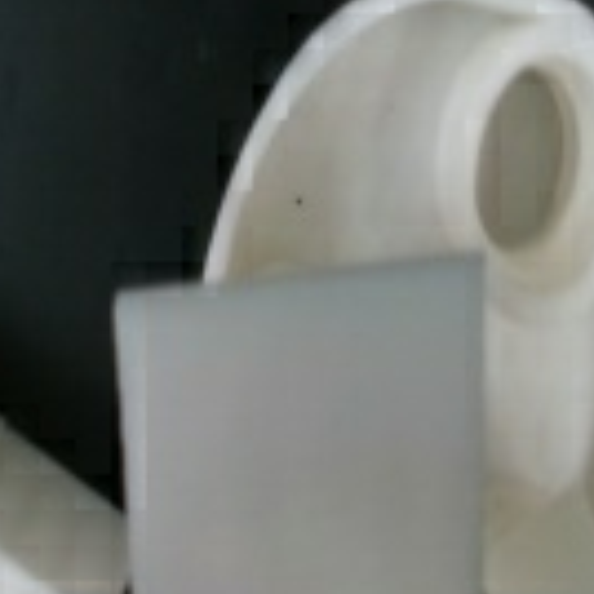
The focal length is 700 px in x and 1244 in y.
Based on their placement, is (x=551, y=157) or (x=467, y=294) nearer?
(x=467, y=294)

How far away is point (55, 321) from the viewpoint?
0.166m

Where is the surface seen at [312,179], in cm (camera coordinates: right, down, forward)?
(0.3, -1.4, 14.3)

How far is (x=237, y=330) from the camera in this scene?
0.074m

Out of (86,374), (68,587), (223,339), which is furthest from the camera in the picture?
(86,374)

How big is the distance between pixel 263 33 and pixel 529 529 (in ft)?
0.270

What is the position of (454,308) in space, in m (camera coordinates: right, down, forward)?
(0.017, 0.001, 0.076)

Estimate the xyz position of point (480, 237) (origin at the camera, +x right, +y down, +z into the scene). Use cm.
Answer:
(3.9, -0.7, 15.0)

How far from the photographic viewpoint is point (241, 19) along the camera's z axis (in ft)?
0.513

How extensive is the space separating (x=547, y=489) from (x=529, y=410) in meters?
0.011

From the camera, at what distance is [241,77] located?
6.22 inches

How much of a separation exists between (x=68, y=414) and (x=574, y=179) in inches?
4.68

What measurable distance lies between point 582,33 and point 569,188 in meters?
0.026

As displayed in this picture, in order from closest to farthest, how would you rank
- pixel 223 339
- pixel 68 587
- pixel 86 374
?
pixel 223 339 < pixel 68 587 < pixel 86 374

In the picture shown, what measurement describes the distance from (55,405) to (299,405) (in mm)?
111

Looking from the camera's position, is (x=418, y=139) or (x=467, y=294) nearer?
(x=467, y=294)

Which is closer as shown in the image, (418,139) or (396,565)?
(396,565)

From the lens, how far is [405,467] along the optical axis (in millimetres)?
77

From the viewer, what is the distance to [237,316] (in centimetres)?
7.4

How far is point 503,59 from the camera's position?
5.45 inches

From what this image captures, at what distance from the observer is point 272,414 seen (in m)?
0.076

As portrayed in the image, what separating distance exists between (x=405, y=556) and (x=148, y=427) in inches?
1.16

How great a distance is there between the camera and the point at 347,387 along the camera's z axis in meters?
0.076
